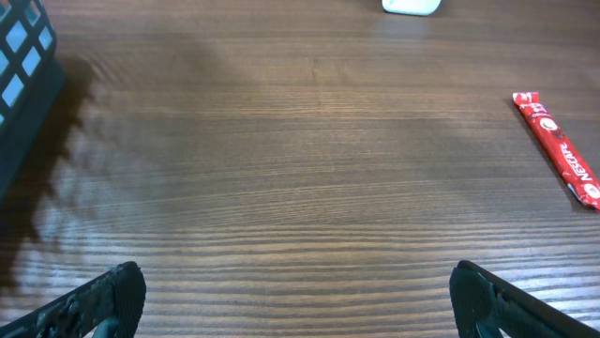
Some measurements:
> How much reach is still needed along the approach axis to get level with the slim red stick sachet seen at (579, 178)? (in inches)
7.6 in.
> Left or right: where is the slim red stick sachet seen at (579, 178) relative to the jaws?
Right.
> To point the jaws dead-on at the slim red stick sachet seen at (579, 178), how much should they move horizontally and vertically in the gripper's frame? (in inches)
10.9 in right, 2.6 in down.
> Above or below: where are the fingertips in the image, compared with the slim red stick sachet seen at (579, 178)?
Below.
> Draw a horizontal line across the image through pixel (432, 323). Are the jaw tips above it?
Yes.
